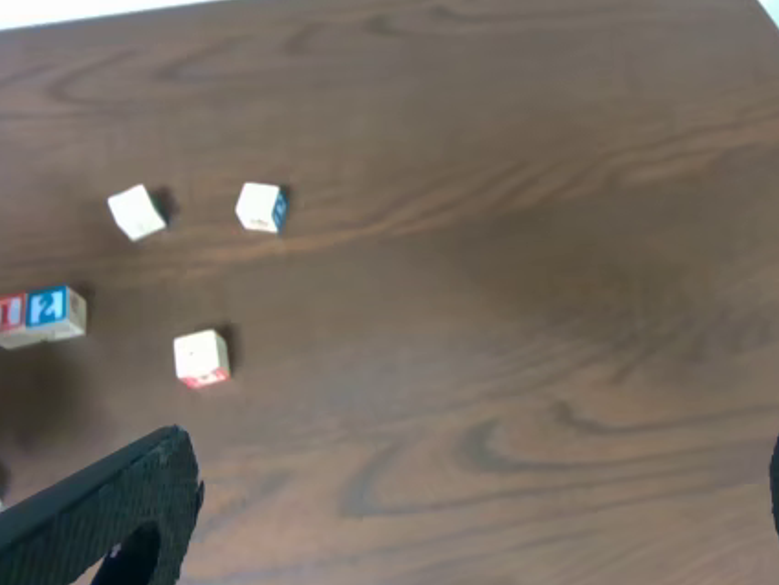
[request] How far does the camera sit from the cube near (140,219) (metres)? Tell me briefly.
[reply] In camera coordinates, the cube near (140,219) has a depth of 0.50 m.
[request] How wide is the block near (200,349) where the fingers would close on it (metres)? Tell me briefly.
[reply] Measured across, the block near (200,349) comes to 0.03 m.
